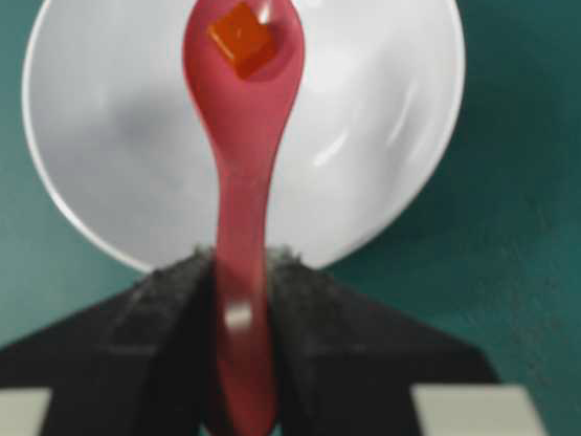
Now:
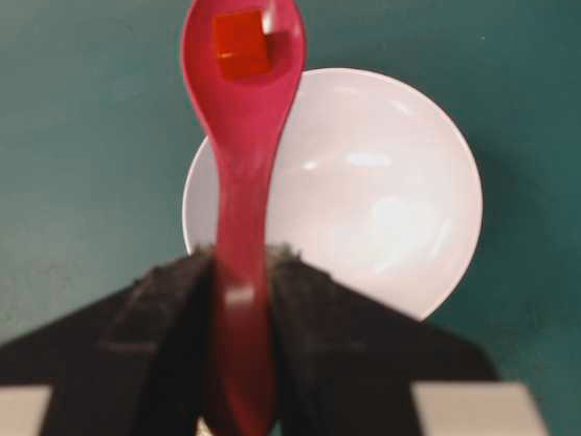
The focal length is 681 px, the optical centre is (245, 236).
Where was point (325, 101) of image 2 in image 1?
out of view
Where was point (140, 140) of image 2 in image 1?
[1, 19]
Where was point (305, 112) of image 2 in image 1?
out of view
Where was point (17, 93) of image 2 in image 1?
out of view
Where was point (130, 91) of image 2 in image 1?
out of view
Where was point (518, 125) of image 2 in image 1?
out of view
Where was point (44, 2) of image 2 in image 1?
out of view
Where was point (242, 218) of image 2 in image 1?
moved
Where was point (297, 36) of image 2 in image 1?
moved
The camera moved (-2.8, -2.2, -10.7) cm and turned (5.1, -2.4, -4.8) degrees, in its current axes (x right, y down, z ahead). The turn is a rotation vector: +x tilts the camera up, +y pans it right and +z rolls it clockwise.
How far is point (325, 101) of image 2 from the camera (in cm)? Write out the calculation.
In image 1: out of view, so can't triangulate
Depth by eye ≈ 39.1 cm
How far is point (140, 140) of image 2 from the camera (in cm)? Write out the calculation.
In image 1: (1, 19)
Lens distortion: small
Corrected for the turn = (1, 19) rotated by (-5.1, 2.4, 4.8) degrees = (54, 69)
Parallax in x = 54 - 140 = -86 px
Pixels from centre = 54 - 245 = -191 px
Depth = (focal length · move right - pixels from centre · move ahead) / parallax = (681 · (-2.8) - (-191) · (-10.7)) / (-86) = (-1906.8 - 2043.7) / (-86) = -3950.5 / (-86) = 45.9 cm
